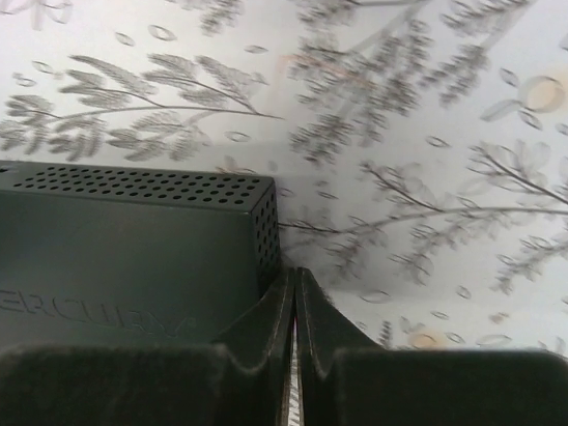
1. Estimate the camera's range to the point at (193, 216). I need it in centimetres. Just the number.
12.0
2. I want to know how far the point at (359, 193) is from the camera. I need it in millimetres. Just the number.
129
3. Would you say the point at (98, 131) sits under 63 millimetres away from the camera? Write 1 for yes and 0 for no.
0
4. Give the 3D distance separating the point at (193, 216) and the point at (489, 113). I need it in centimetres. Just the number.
8.7
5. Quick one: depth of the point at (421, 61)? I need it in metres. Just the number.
0.107
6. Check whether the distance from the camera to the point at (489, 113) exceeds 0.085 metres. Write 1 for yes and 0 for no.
1
